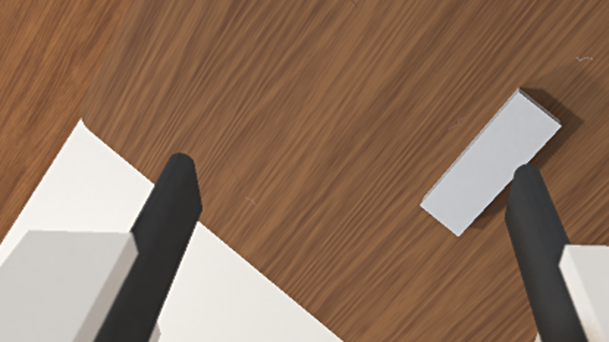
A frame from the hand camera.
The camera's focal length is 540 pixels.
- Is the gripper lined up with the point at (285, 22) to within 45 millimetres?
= no
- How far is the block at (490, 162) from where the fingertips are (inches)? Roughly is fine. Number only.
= 7
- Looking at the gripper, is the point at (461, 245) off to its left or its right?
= right
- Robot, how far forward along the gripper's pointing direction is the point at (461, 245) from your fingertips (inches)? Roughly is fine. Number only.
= 6
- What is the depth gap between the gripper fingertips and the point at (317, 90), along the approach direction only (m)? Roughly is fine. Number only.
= 0.20
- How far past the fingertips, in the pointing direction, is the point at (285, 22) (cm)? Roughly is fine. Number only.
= 21
